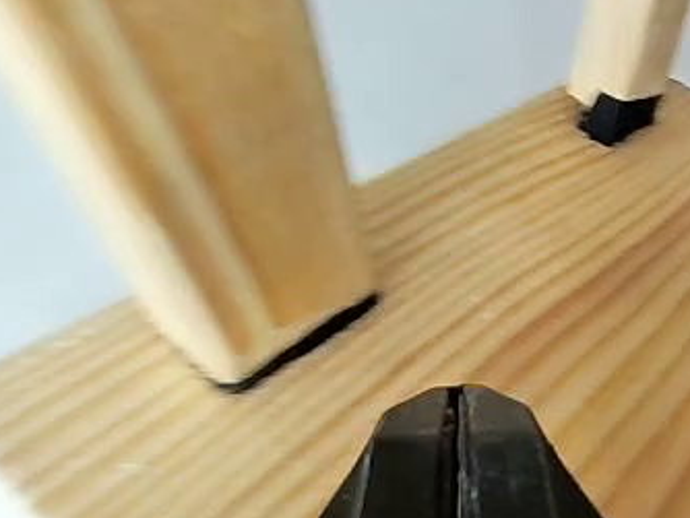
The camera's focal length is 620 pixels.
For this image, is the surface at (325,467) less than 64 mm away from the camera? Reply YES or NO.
NO

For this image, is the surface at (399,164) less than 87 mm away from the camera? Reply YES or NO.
NO

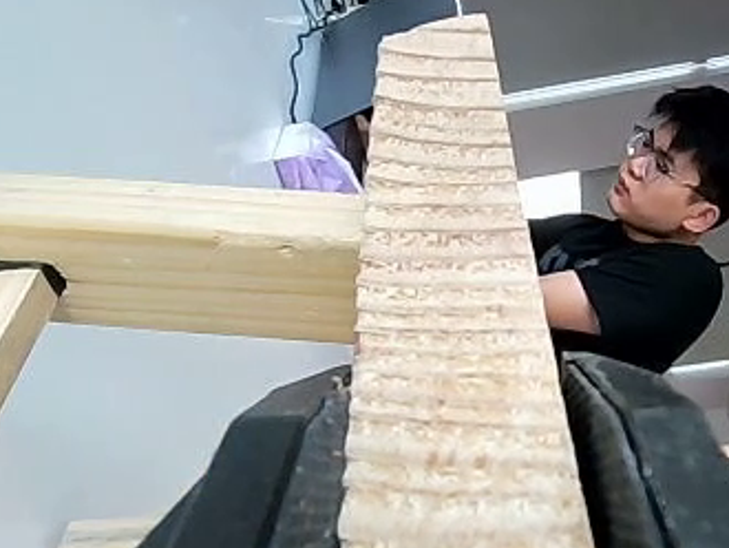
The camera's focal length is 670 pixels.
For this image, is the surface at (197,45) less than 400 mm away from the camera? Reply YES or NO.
NO

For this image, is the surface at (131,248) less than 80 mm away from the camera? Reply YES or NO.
NO

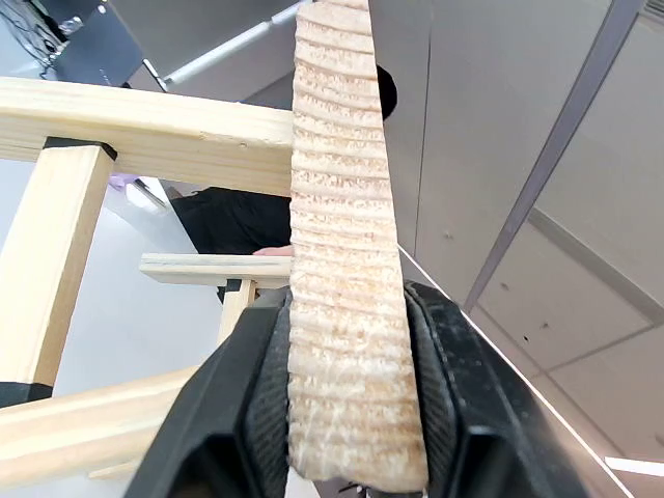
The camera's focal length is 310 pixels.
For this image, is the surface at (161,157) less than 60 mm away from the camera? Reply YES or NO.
NO

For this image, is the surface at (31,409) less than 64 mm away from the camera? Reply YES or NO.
NO

